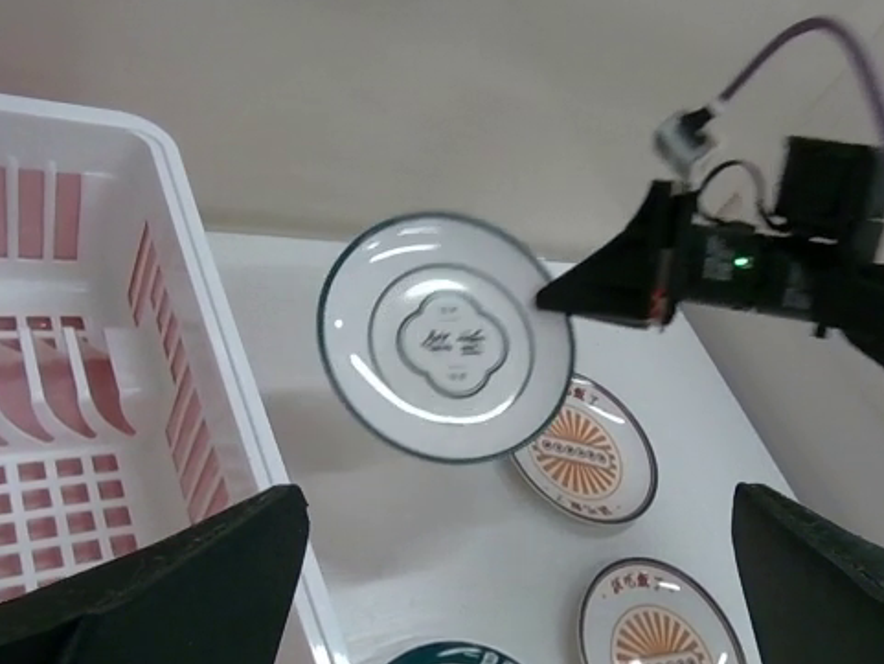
> how far till the fingertips are even with the plate at (x=440, y=354)
[m]
0.256
> How far are the pincers' tips from the dish rack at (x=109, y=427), in m?
0.417
> hmm, the plate at (x=440, y=354)... left of my hand or right?
left
